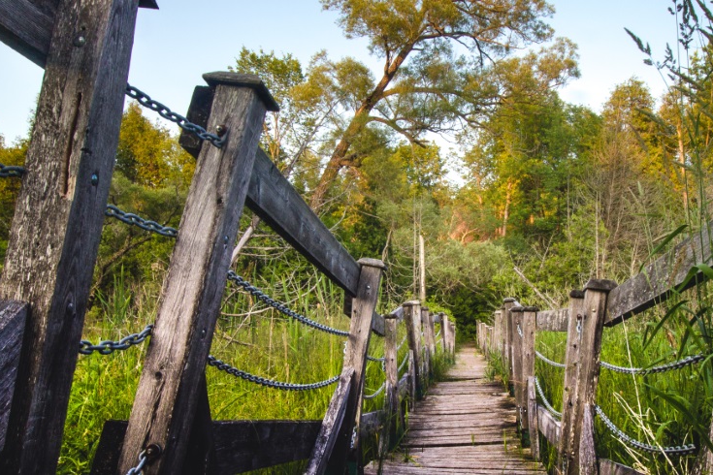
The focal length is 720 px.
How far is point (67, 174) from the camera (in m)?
1.520
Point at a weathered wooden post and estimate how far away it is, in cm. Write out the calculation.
Position in the image: (391, 385)
Endpoints: (383, 457), (392, 314)
Apparent size = sqrt((392 - 383)**2 + (457 - 314)**2) = 143 px
True size ~ 90.0 cm
Distance from the camera = focal length * true size / apparent size = 720 * 90.0 / 143 = 453.1 cm
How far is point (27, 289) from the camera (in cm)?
148.5
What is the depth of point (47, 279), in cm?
148.8
